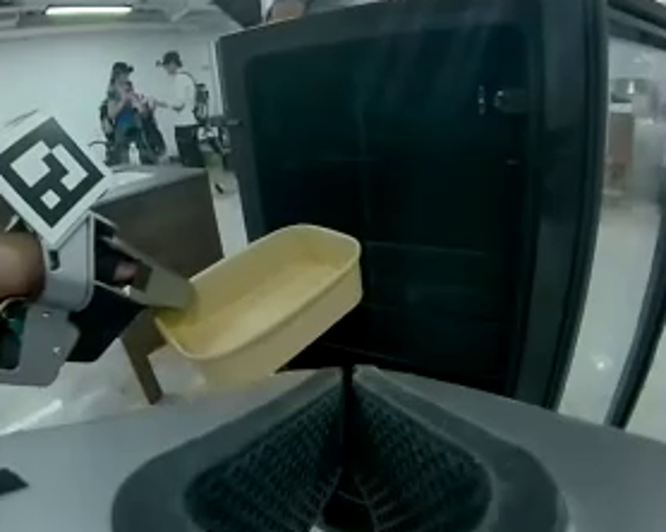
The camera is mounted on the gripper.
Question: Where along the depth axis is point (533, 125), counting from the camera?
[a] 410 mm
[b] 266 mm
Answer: b

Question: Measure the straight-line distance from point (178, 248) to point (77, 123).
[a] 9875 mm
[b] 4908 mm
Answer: b

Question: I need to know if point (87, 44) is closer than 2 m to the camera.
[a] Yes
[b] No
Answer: b

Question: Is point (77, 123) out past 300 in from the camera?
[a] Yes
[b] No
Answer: b

